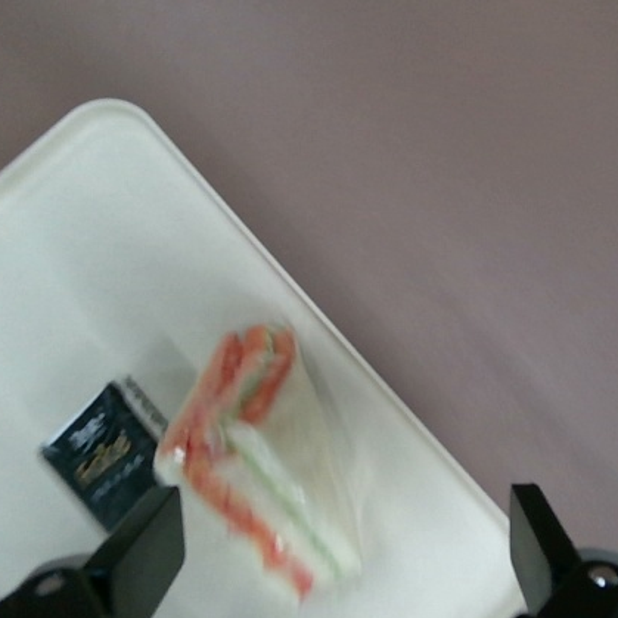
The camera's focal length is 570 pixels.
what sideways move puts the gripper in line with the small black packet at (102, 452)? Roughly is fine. 6 in to the left.
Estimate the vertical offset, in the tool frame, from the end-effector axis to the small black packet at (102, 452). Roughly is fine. 2 in down.
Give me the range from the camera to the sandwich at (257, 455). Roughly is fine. 11 in.
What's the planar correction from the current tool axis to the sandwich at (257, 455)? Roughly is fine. 2 in to the left, 2 in down.
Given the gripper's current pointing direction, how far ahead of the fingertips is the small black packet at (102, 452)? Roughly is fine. 6 in.
